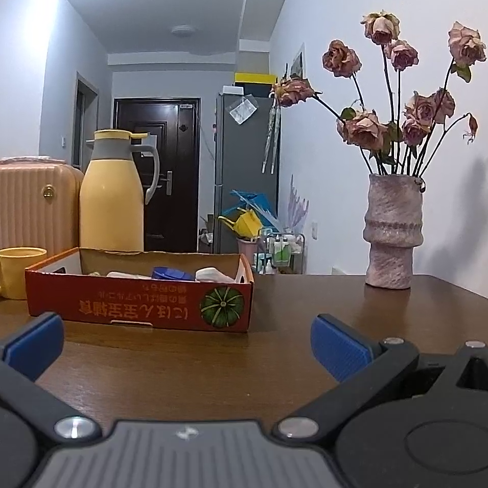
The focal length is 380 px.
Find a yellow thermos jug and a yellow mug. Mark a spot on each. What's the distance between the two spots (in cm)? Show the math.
Yellow thermos jug: at (111, 197), depth ≈ 75.0 cm
Yellow mug: at (14, 271), depth ≈ 58.9 cm
Offset across the image ≈ 19.3 cm
Depth offset = 75.0 − 58.9 = 16.1 cm
Straight-line distance = √(offset across the image² + depth offset²) = √(19.3² + 16.1²) = 25.1 cm
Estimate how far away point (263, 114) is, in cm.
321.9
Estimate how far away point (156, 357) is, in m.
0.42
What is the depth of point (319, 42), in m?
1.88
